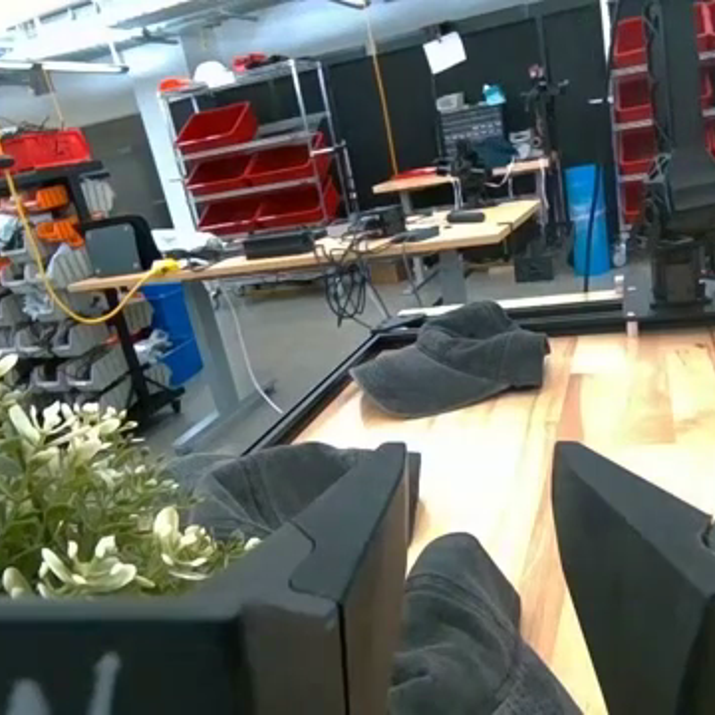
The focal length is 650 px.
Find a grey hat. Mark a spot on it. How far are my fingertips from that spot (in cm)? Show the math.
Where the fingertips would meet: pixel (484, 476), depth: about 11.0 cm
Grey hat: pixel (473, 358), depth: about 66.5 cm
Forward = object depth - fingertip depth = 66.5 - 11.0 = 55.5 cm
Right of the fingertips: about 4.0 cm
Down from the fingertips: about -2.5 cm
Straight-line distance = sqrt(forward^2 + right^2 + down^2) = sqrt(55.5^2 + 4.0^2 + (-2.5)^2) = 55.7 cm
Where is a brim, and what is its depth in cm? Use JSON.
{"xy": [412, 386], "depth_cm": 63.8}
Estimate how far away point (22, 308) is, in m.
3.00
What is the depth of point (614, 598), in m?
0.08
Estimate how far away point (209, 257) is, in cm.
263.9
